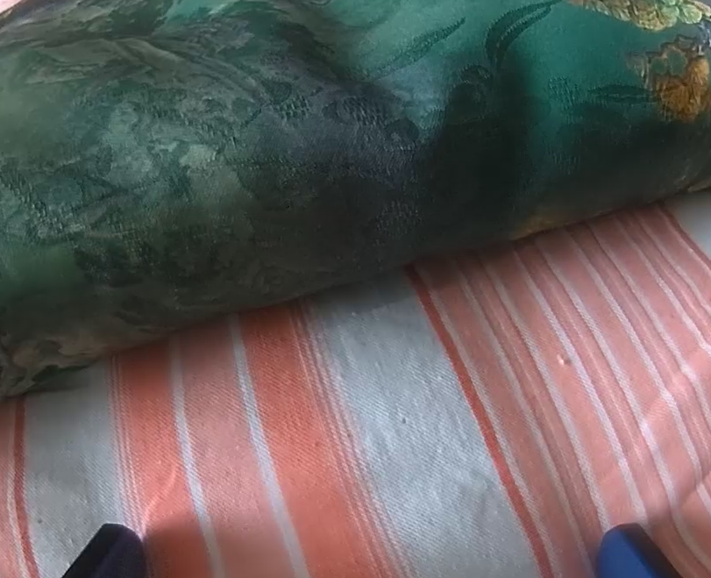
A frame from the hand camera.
(1) What's the as-the-crow-flies distance from the spot at pixel (61, 223) to the spot at pixel (475, 113) in centimetres? Format: JSON
Solution: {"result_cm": 8.6}
(2) How far from the camera would you say the spot at pixel (43, 222) is in centimetres? Format: JSON
Solution: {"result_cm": 9.2}
(3) The spot at pixel (585, 434): less than 7cm from camera? Format: JSON
Solution: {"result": false}
(4) Judging from the image, how far is the spot at pixel (519, 270) from the spot at pixel (135, 553) in centimetres? Format: JSON
Solution: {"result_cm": 12.6}
(5) What depth would a depth sensor at the camera report for the spot at pixel (273, 124) in centimetres? Format: JSON
Solution: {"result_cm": 10.2}
(6) Estimate the camera's range to the spot at pixel (475, 113). In centimetres, please. Format: JSON
Solution: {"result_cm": 11.1}
(7) Is the spot at pixel (519, 270) at a shallower depth than the spot at pixel (61, 223)? Format: JSON
Solution: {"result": false}
